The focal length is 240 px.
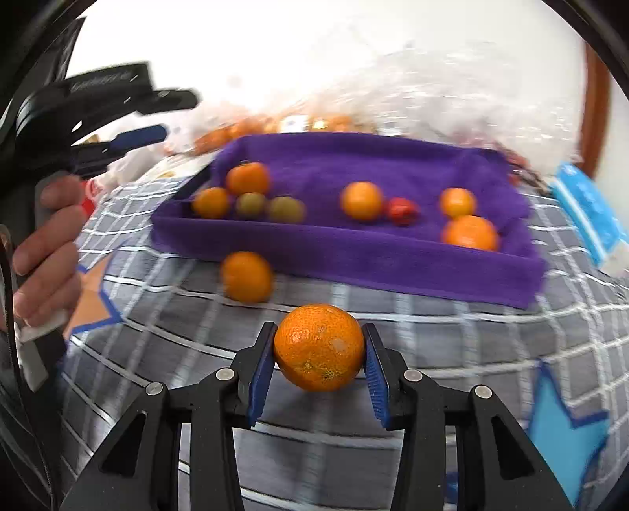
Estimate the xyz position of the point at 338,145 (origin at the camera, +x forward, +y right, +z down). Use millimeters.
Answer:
(287, 26, -161)

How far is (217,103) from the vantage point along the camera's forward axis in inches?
12.76

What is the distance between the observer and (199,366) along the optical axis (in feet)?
0.409

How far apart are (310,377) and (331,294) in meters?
0.074

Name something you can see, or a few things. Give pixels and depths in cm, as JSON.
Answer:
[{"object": "tray", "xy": [354, 260], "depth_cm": 15.0}, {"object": "orange", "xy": [319, 348], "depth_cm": 9.2}]

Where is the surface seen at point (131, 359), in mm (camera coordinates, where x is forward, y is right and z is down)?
(122, -130, 63)

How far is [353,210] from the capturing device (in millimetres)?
189

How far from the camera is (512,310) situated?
5.27 inches

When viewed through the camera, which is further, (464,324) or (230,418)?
(464,324)

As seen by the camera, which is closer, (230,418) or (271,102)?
(230,418)

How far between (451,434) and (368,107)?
16.36 inches

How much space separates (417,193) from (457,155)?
0.316 ft

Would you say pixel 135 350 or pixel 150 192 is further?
pixel 150 192

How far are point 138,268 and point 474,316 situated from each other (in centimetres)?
28.2

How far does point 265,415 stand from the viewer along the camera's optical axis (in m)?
0.106

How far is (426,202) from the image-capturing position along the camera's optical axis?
216 millimetres

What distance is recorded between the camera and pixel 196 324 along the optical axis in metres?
0.146

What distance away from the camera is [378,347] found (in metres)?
0.092
